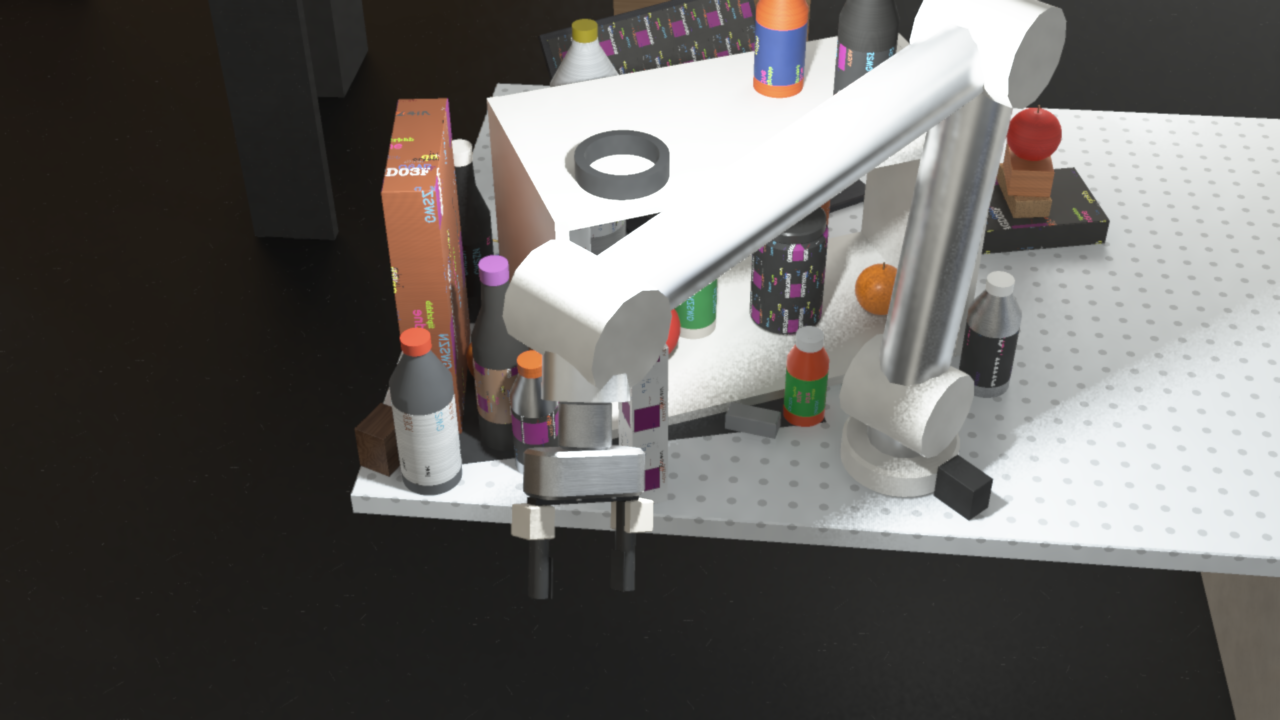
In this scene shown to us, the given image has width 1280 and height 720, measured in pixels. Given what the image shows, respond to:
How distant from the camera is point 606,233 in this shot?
1950 millimetres

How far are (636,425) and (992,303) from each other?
43.4 cm

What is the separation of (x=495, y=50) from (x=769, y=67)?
8.292 ft

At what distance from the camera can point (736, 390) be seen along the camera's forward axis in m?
1.756

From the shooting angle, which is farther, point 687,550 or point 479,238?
point 687,550

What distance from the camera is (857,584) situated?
261.6 cm

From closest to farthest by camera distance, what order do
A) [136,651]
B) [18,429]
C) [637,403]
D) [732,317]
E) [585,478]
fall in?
[585,478] → [637,403] → [732,317] → [136,651] → [18,429]

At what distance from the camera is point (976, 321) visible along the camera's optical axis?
1.710 metres

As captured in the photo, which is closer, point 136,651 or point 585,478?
point 585,478

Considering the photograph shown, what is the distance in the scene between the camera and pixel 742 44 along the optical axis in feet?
7.191

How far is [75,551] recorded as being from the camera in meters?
2.689

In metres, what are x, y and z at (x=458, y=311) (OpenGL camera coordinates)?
(-0.202, 0.054, -1.719)

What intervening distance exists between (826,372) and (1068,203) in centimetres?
52.1

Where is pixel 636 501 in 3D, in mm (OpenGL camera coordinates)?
(-3, -120, -1311)

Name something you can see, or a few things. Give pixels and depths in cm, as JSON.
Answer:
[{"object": "jar", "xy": [790, 277], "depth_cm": 177.4}]

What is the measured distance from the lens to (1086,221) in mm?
1976

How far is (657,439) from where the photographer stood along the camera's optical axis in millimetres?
1577

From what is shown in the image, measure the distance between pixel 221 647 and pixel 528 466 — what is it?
4.685ft
